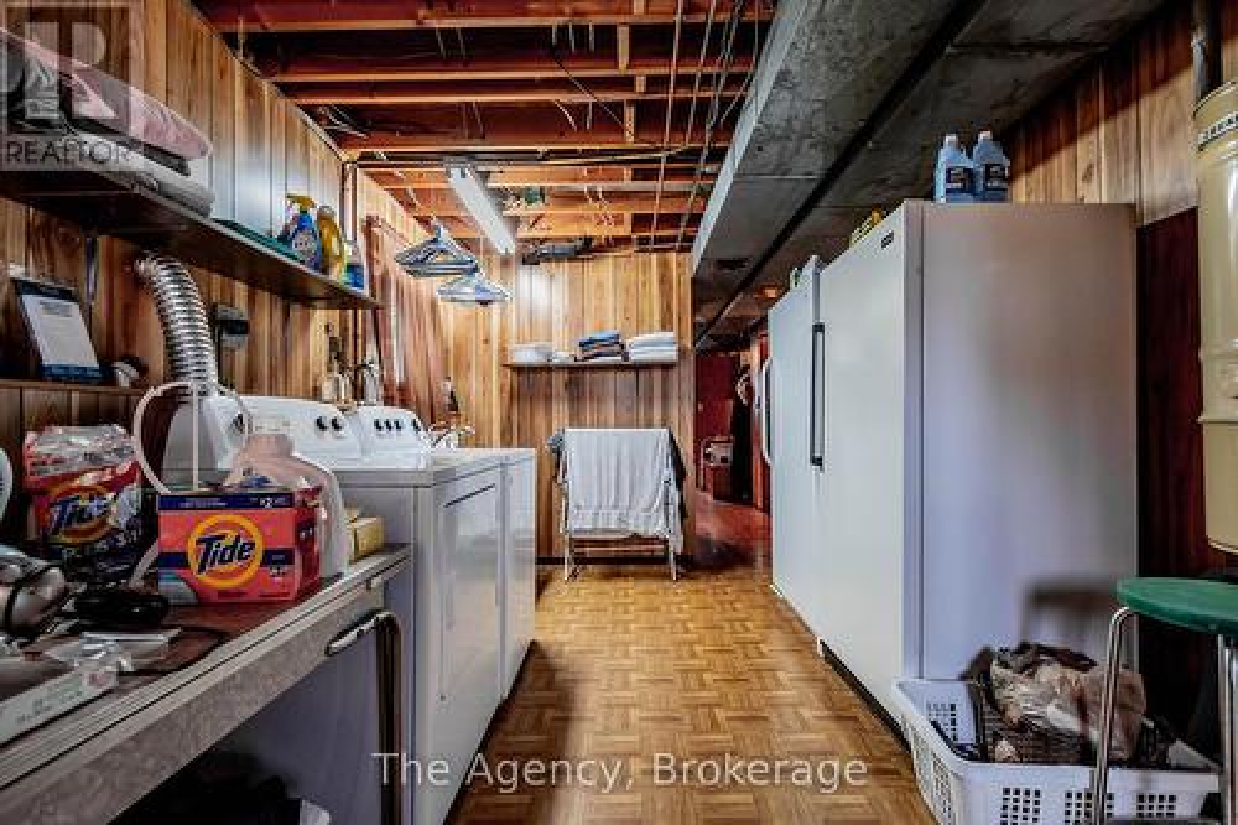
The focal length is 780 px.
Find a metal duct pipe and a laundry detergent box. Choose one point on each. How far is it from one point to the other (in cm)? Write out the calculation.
Metal duct pipe: pixel (179, 318), depth ≈ 163.9 cm
Laundry detergent box: pixel (238, 546), depth ≈ 111.5 cm
Gap in the image plane ≈ 54.4 cm
Depth gap = 163.9 - 111.5 = 52.4 cm
Straight-line distance = √(gap in the image plane² + depth gap²) = √(54.4² + 52.4²) = 75.5 cm
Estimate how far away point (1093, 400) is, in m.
1.83
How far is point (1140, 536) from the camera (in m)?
1.88
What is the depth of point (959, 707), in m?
1.80
